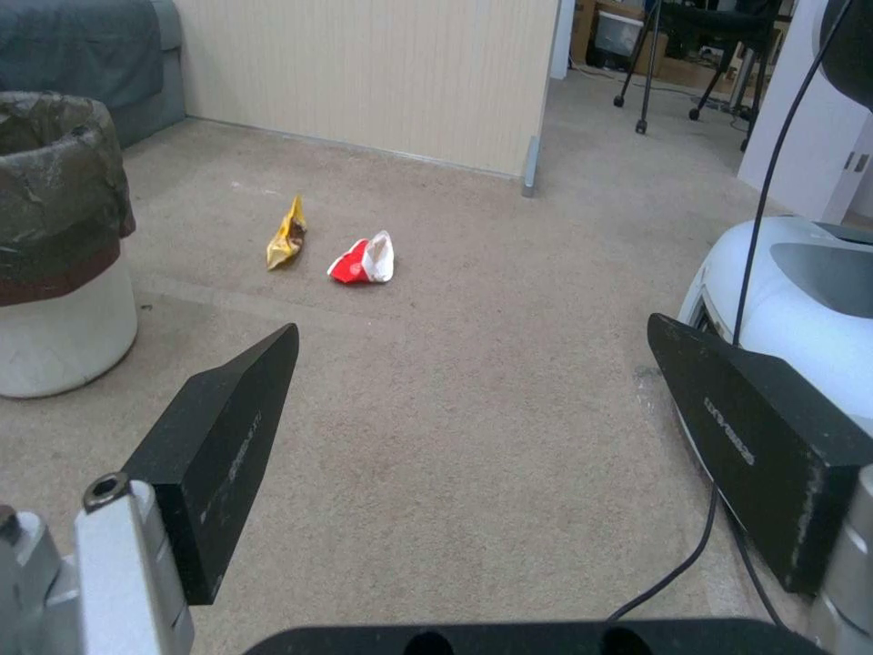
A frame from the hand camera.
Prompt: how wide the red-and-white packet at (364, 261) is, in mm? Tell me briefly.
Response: In reality, the red-and-white packet at (364, 261) is 117 mm wide.

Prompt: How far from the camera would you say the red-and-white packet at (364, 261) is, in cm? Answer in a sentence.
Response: The red-and-white packet at (364, 261) has a depth from the camera of 92.2 cm.

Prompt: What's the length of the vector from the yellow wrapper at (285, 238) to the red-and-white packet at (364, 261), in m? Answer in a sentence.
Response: The estimated distance from the red-and-white packet at (364, 261) to the yellow wrapper at (285, 238) is 0.197 m.

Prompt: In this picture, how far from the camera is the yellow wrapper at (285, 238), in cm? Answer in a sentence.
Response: The yellow wrapper at (285, 238) lies at roughly 97.8 cm from the camera.

